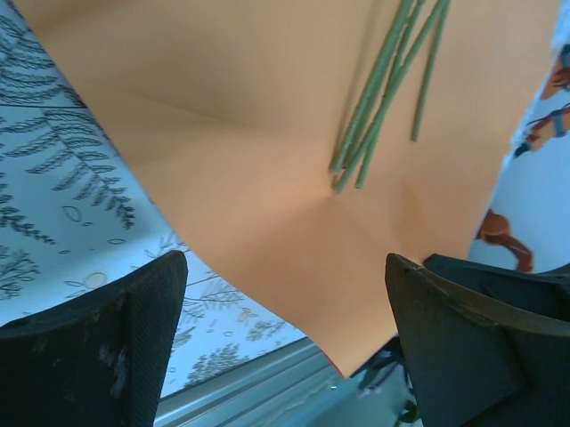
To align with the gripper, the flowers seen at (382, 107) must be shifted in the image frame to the left.
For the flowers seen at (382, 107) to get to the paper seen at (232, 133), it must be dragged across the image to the left.
